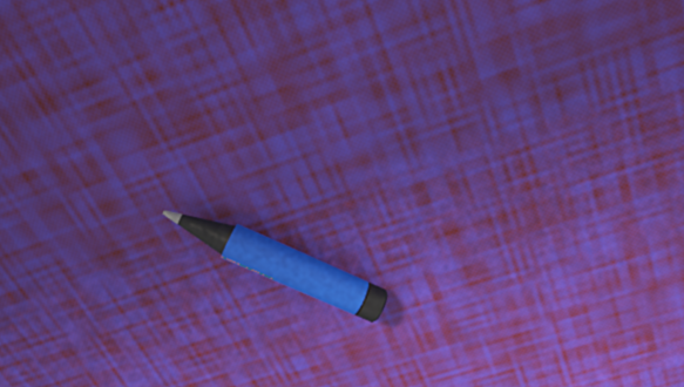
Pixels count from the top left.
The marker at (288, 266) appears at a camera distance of 0.224 m.
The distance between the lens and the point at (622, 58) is 0.193 m.
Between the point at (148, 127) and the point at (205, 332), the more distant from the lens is the point at (205, 332).
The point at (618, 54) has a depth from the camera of 0.193 m.
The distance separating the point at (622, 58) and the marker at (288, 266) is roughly 0.142 m.
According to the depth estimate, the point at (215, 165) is 0.225 m from the camera.
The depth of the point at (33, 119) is 0.224 m.
